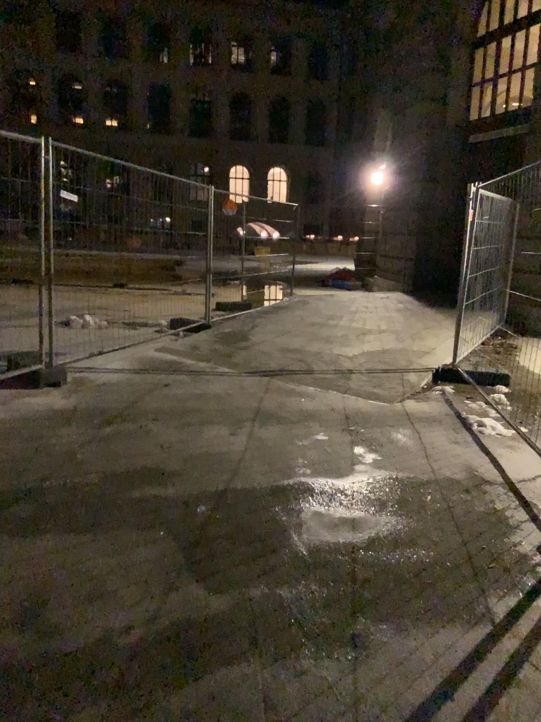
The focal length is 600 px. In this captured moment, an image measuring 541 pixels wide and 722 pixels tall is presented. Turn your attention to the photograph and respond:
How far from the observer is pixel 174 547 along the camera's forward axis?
102 inches

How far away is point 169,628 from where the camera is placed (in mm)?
2070

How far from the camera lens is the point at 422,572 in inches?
99.3

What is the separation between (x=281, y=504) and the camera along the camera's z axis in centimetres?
306

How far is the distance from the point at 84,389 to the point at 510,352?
3.48 meters

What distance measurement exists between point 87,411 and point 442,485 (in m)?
2.49

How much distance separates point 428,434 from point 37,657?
3.12m

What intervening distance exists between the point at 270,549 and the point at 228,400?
228 cm

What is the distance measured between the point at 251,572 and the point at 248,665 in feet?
1.75

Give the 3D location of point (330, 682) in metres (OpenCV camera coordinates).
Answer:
(0.19, 1.02, 1.86)

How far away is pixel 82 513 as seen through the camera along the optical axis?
9.33ft

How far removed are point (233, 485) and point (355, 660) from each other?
140cm

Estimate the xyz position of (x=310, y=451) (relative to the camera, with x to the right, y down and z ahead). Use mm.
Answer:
(259, 628, 3836)

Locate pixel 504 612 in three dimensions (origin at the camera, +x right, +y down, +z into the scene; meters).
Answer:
(0.89, 0.98, 2.27)

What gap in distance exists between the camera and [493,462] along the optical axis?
12.7 ft

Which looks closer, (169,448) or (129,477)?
(129,477)

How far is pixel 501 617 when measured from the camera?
2.24m

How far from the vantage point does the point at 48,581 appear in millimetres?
2281

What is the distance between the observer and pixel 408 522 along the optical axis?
9.75 ft
